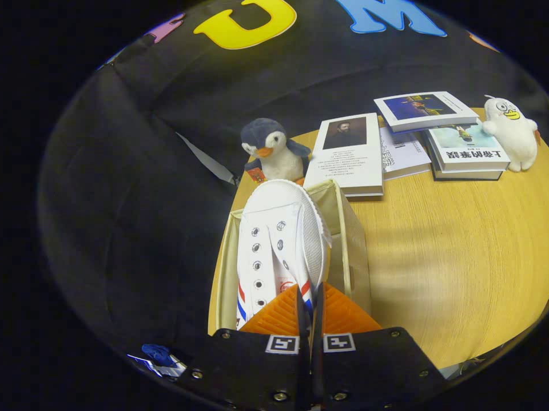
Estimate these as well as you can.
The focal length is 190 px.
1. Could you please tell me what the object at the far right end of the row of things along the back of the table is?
It is a white stuffed toy with some yellow on its face.
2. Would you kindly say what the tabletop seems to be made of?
It seems to be made of light-coloured wood or a wood-look material.
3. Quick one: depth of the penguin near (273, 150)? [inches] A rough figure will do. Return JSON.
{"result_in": 16}
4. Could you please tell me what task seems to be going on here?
Moving a white shoe into or out of a box
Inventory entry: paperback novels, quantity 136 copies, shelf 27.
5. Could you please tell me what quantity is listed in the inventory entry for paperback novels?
136 copies
